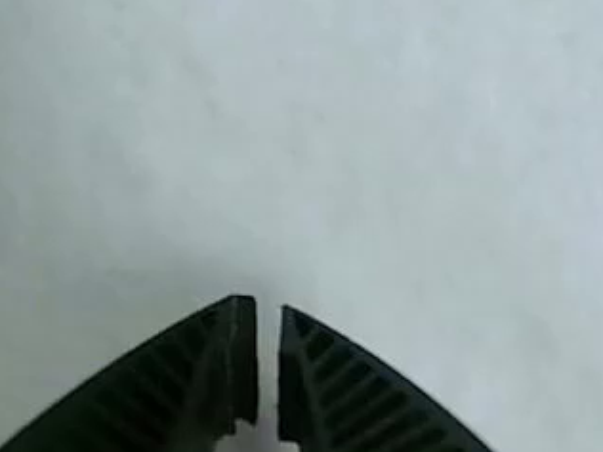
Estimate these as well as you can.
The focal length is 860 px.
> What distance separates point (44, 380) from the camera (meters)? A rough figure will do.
0.14 meters
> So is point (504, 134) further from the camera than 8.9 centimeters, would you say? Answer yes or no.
yes
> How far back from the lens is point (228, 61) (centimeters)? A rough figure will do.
14 centimeters
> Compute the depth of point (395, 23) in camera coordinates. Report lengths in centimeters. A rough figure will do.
14 centimeters
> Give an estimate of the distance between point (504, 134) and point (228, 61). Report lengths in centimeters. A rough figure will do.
5 centimeters
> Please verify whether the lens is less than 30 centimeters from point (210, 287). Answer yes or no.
yes
